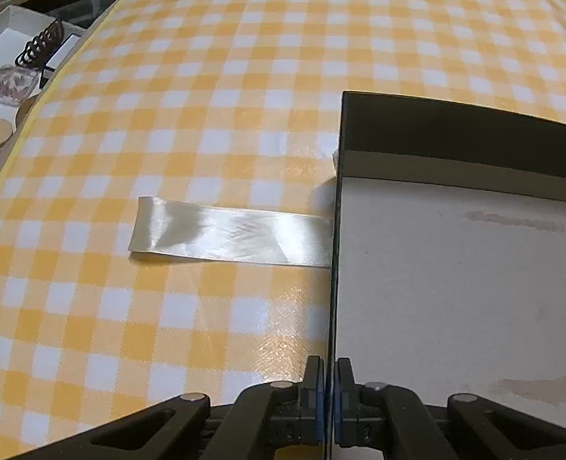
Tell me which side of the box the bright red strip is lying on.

The strip is silver rather than red, and it lies to the left of the box.

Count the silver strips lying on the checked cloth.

There is one silver strip on the cloth.

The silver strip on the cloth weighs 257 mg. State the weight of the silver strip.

257 mg

Compute the norm of the vector from the point at (213, 226) to the silver ribbon @ (230, 237). [cm]

1.2 centimeters

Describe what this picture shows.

A dark-rimmed box with a grey interior sits on a yellow and white checked cloth, with a shiny silver strip beside it and black gripper fingers at the bottom edge.

